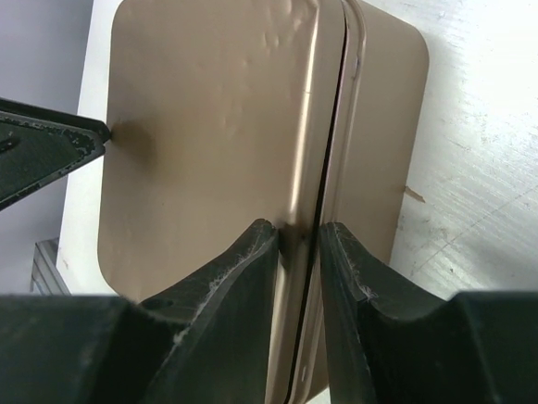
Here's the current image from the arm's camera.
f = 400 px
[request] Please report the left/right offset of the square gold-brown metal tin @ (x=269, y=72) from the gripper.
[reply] Left: 1.0cm.
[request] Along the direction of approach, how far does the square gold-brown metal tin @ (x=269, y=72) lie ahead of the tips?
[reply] Around 4.3cm.
